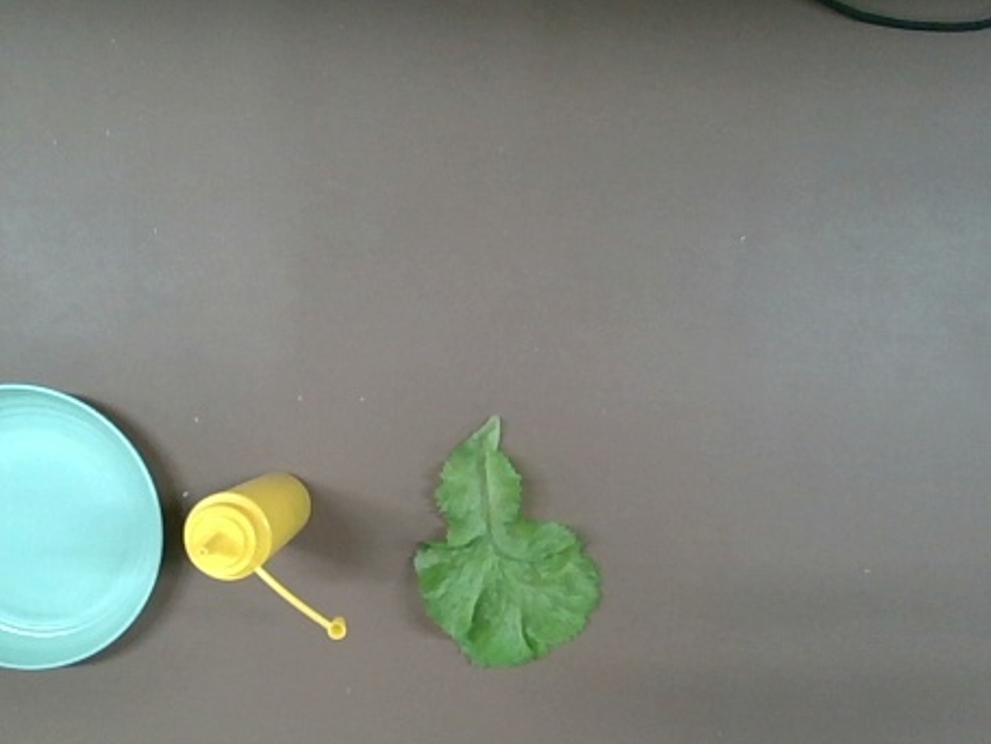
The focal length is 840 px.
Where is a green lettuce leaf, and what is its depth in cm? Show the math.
Position in the image: (505, 564)
Endpoints: (438, 479), (552, 649)
Size in pixels = √((552 - 438)² + (649 - 479)²) = 205 px
Actual size ≈ 14.3 cm
Depth = focal length × actual size / size in pixels = 840 × 14.3 / 205 = 58.6 cm
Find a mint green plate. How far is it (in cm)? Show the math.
Position in the image: (22, 523)
Endpoints: (21, 386), (21, 668)
Size in pixels = 668 - 386 = 282 px
Actual size ≈ 19.7 cm
Depth = focal length × actual size / size in pixels = 840 × 19.7 / 282 = 58.7 cm
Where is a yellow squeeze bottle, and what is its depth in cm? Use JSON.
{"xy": [248, 527], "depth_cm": 44.2}
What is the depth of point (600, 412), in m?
0.58
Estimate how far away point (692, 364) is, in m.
0.57
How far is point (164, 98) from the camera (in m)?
0.56
